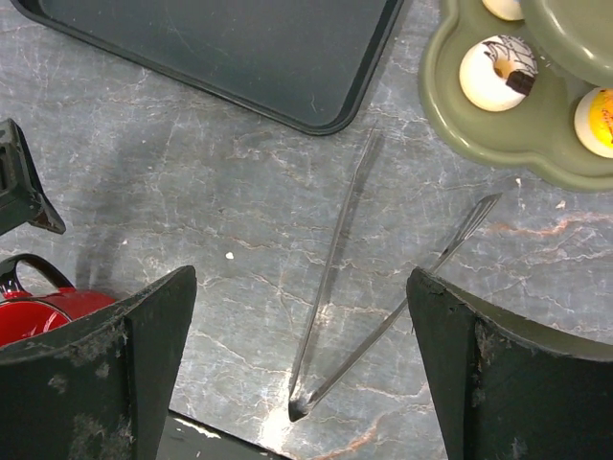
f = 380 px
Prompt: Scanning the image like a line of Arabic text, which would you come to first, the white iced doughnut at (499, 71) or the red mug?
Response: the white iced doughnut

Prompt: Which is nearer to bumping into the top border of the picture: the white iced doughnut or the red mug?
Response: the white iced doughnut

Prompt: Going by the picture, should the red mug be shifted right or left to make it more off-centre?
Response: left

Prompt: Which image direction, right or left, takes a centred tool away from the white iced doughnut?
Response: left

